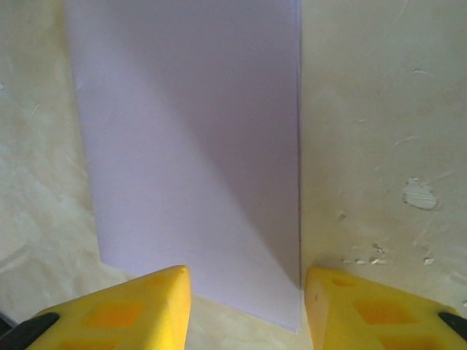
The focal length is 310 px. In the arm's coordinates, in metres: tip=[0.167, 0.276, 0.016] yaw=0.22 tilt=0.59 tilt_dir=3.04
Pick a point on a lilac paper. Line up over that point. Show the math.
Lilac paper: at (185, 57)
Where the gripper would land: (263, 266)
Error right in the picture ≈ -0.028 m
Error up in the picture ≈ 0.066 m
Picture right, in the arm's axes = (cos(yaw), sin(yaw)) = (cos(0.22), sin(0.22)) = (0.976, 0.218)
Picture up, in the arm's axes = (-sin(yaw), cos(yaw)) = (-0.218, 0.976)
Move = error right * picture right + error up * picture up = -0.028 * (0.976, 0.218) + 0.066 * (-0.218, 0.976) = (-0.042, 0.058) m
New position = tip + move = (0.167, 0.276) + (-0.042, 0.058) = (0.125, 0.334) m
Length of the move = sqrt((-0.042)^2 + 0.058^2) = 0.072 m
Already lined up (within 0.02 m)? 0.072 >= 0.02, so no
